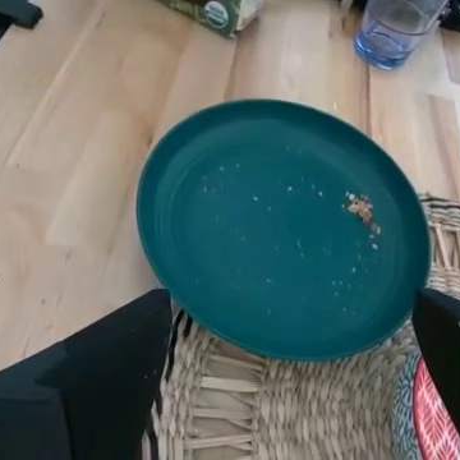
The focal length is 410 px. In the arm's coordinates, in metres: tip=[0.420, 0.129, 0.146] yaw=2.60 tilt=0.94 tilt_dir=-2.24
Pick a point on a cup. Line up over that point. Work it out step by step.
Cup: pixel (398, 19)
Spot straight below the gripper: (230, 405)
Gap right in the picture ≈ 0.140 m
Gap up in the picture ≈ 0.343 m
Picture right, in the arm's axes = (cos(yaw), sin(yaw)) = (cos(2.60), sin(2.60)) = (-0.857, 0.516)
Picture up, in the arm's axes = (-sin(yaw), cos(yaw)) = (-0.516, -0.857)
Move = gap right * picture right + gap up * picture up = 0.140 * (-0.857, 0.516) + 0.343 * (-0.516, -0.857) = (-0.297, -0.222) m
Target = tip + move = (0.420, 0.129) + (-0.297, -0.222) = (0.123, -0.093) m
Length of the move = sqrt((-0.297)^2 + (-0.222)^2) = 0.371 m
Lined up already (within 0.02 m)? 0.371 >= 0.02, so no
